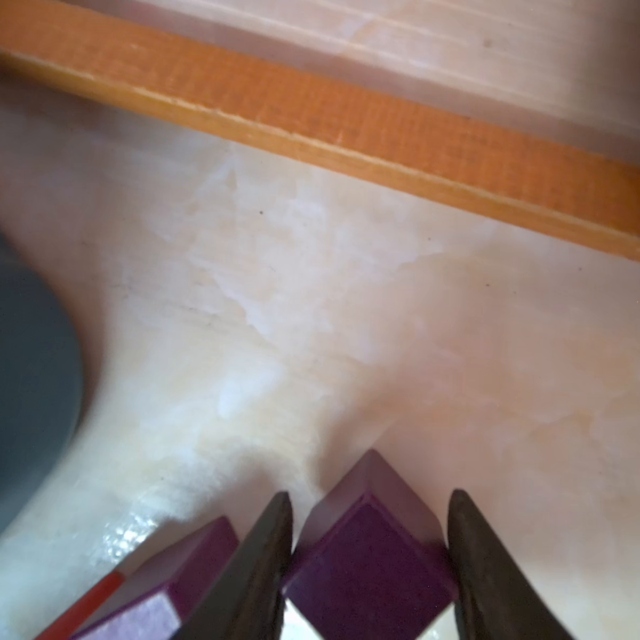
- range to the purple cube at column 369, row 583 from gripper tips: 21 mm
